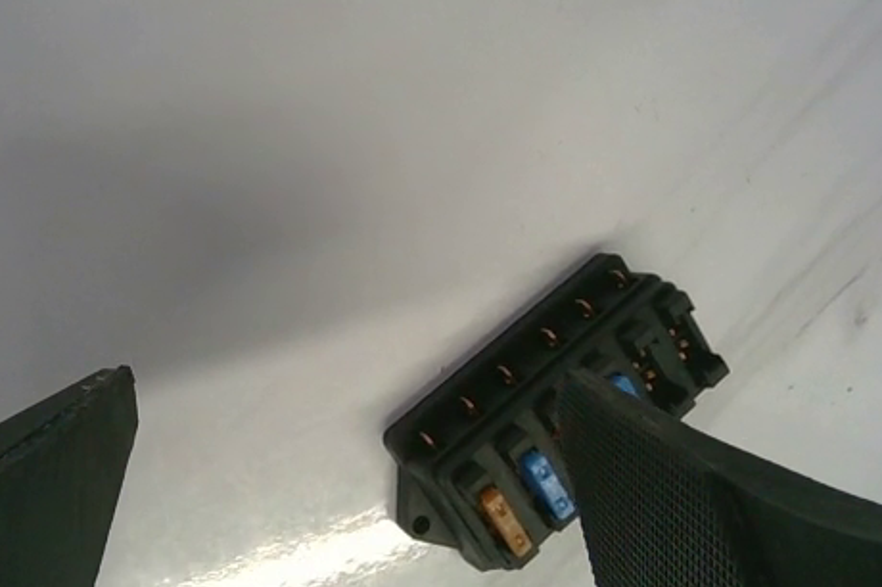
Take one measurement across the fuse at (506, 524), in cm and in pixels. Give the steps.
True span ≈ 2.1 cm
Endpoints: (484, 489), (525, 554)
Span in pixels = sqrt((525 - 484)^2 + (554 - 489)^2) = 77 px
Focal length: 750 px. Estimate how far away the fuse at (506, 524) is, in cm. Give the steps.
Distance = focal length * true span / span in pixels = 750 * 2.1 / 77 = 20.5 cm
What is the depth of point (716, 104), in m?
0.256
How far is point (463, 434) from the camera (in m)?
0.208
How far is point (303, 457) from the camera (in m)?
0.213
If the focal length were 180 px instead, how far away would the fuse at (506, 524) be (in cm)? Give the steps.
Distance = focal length * true span / span in pixels = 180 * 2.1 / 77 = 4.9 cm
